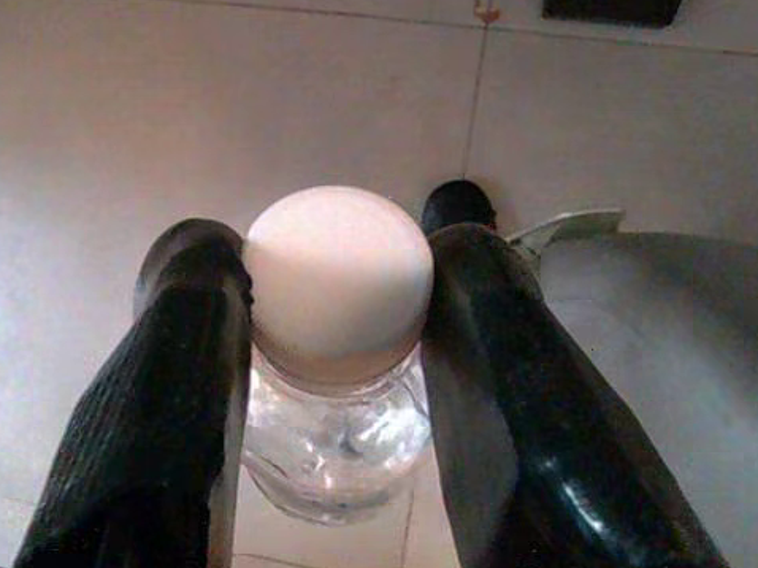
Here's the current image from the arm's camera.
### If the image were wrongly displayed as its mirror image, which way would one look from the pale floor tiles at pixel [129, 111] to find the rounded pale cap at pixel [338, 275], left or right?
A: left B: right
A

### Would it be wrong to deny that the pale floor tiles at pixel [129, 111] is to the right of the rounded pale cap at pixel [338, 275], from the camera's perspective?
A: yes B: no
B

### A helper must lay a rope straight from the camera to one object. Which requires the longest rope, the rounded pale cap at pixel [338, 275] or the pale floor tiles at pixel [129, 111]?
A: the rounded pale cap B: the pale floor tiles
B

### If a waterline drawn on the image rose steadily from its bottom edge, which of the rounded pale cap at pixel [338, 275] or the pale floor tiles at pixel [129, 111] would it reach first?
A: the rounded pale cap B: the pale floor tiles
A

